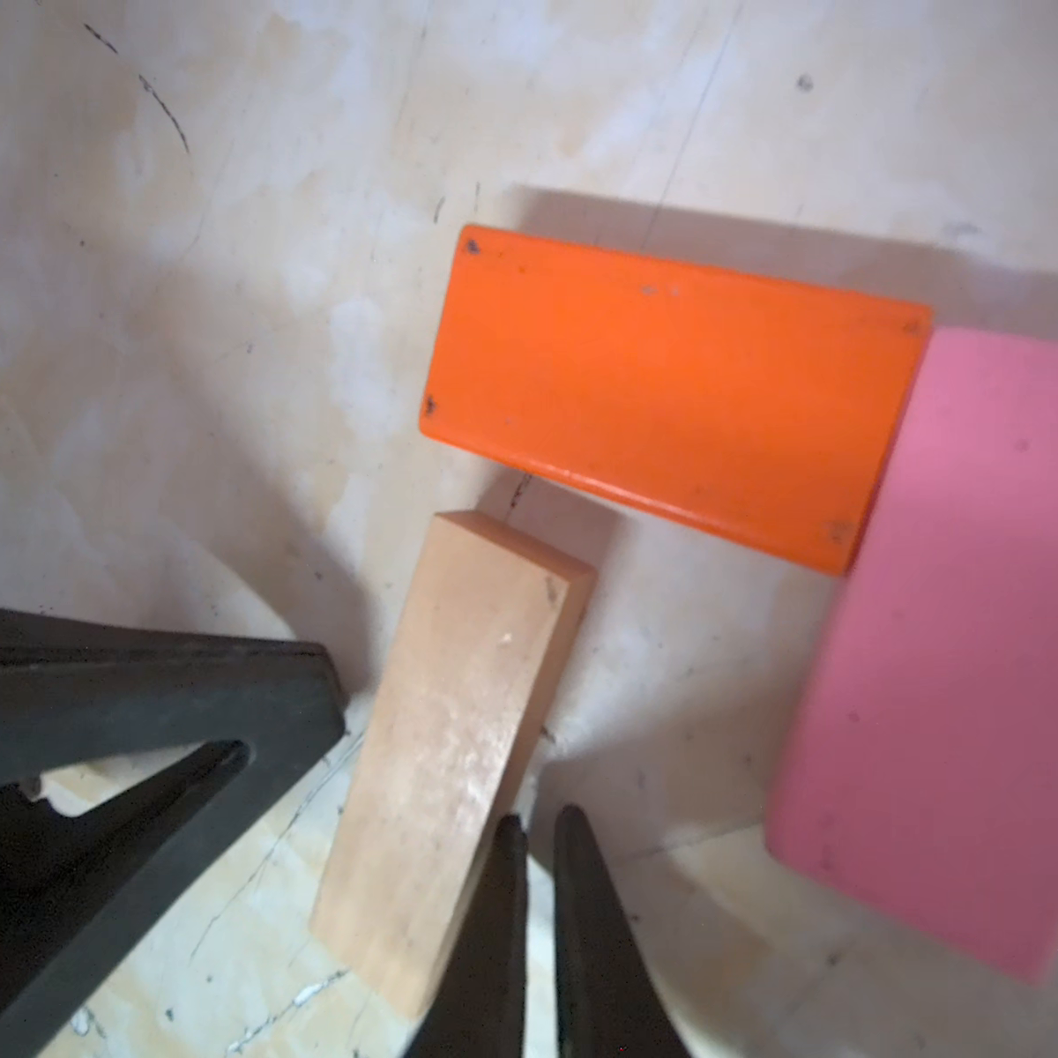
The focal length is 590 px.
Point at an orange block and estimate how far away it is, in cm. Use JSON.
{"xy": [673, 394], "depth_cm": 7.3}
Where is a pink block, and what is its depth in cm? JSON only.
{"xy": [1006, 640], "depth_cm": 6.1}
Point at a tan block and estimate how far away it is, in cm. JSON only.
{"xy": [465, 732], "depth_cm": 8.9}
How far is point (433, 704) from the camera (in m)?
0.091
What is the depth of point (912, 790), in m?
0.065
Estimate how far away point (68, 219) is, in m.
0.143
